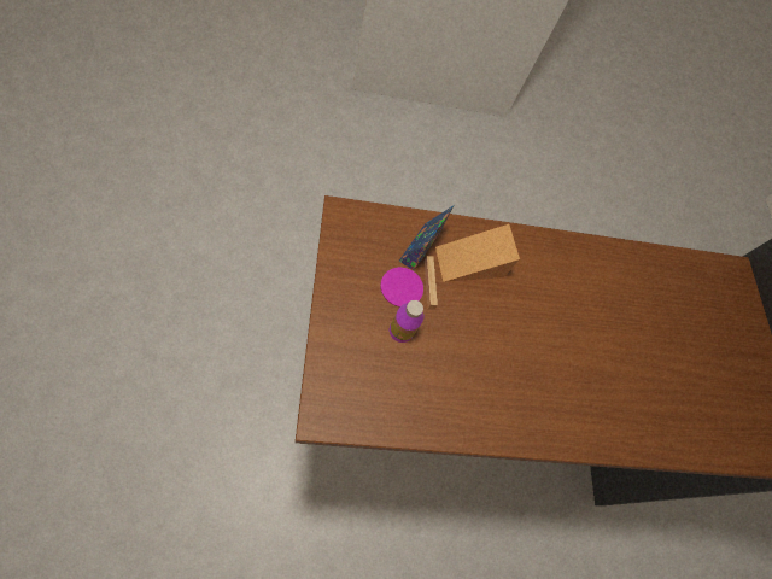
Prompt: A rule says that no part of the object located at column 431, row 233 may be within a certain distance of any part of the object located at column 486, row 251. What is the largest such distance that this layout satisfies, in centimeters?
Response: 1 cm

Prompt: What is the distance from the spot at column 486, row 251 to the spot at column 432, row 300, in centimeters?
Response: 16 cm

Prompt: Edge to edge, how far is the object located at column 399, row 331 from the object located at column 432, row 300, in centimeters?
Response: 5 cm

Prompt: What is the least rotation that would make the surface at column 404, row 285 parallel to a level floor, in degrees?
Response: 0 degrees

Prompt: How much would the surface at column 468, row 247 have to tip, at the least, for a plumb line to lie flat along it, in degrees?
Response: 59 degrees

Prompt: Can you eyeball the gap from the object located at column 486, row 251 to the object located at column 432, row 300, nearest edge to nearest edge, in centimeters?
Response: 2 cm

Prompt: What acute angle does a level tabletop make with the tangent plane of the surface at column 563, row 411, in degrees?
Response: 0 degrees

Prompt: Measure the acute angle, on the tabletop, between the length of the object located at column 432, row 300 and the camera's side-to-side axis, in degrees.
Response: 88 degrees

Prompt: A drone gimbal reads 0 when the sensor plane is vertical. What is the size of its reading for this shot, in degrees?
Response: 63 degrees

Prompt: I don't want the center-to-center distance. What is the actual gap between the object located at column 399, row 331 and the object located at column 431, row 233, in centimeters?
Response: 12 cm

